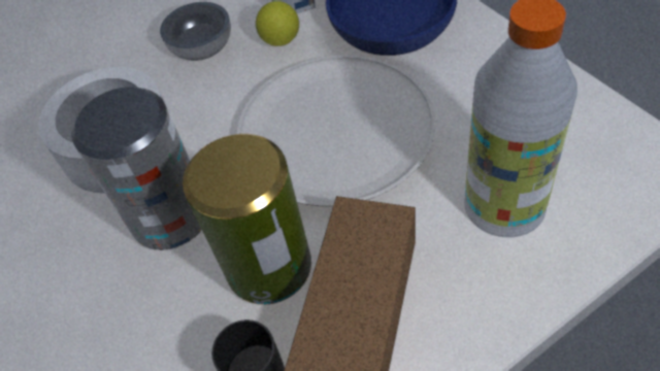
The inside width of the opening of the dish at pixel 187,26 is 0.06 metres.
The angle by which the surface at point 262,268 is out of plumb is 0 degrees.
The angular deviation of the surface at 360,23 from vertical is 90 degrees.
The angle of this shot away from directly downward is 37 degrees.
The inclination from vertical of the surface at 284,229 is 0 degrees.
